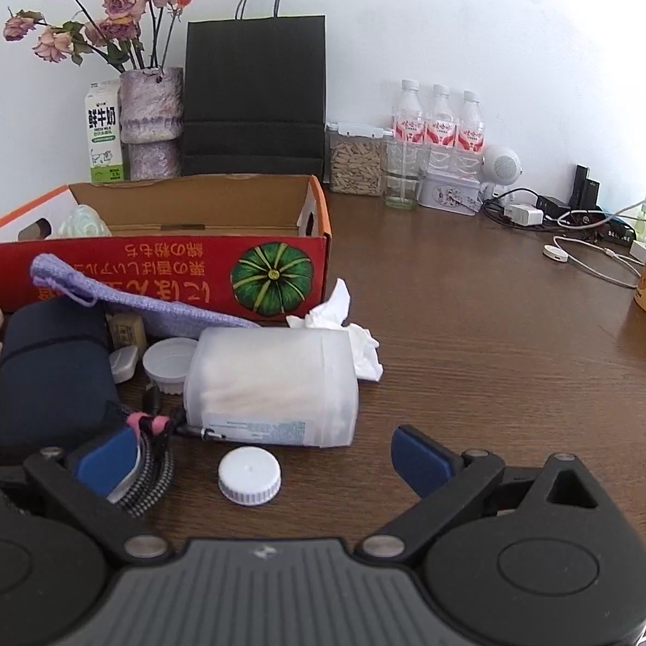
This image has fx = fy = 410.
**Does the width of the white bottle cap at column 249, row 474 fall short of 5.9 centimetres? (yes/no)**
Yes.

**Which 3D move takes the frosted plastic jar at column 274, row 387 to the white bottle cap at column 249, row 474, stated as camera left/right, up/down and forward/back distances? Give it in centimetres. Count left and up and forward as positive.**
1.2, -4.0, -1.0

